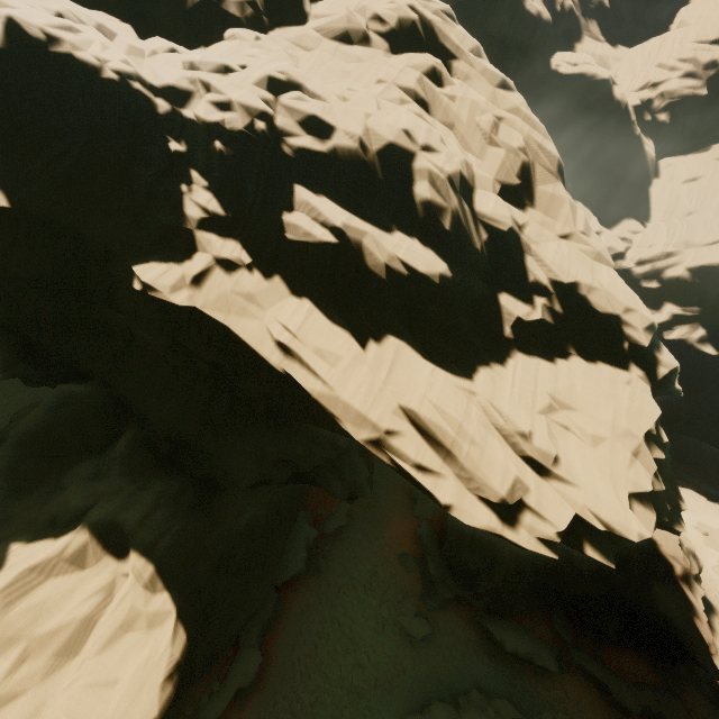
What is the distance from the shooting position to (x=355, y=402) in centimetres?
1046

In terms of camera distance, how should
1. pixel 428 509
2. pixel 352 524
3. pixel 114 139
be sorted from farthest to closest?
pixel 428 509, pixel 352 524, pixel 114 139

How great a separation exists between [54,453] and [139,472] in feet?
9.04

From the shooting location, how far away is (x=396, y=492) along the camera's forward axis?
95.8 feet

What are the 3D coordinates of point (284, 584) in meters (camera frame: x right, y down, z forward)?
(-3.90, 11.77, 18.78)

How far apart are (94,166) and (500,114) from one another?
51.4 feet

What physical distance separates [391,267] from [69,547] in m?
13.1

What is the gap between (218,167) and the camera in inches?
481

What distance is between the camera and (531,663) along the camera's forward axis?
20.5 m

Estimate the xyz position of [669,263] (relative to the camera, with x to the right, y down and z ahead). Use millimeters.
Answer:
(39388, -12224, 45750)

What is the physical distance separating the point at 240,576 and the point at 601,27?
278 feet

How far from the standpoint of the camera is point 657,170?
50000 millimetres

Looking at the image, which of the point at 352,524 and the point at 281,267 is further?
the point at 352,524

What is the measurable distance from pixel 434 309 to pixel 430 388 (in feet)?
9.76

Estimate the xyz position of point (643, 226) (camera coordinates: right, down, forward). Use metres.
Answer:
(38.22, -17.94, 48.44)

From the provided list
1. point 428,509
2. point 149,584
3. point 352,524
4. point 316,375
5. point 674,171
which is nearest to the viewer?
point 316,375

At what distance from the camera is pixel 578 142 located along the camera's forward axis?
51.3 m

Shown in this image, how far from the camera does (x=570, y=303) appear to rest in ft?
45.1

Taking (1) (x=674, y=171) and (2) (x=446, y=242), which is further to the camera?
(1) (x=674, y=171)

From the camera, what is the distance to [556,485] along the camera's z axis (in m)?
10.9

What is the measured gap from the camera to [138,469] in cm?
1341

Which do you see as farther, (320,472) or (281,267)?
(320,472)

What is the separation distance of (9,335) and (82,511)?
7.51 m
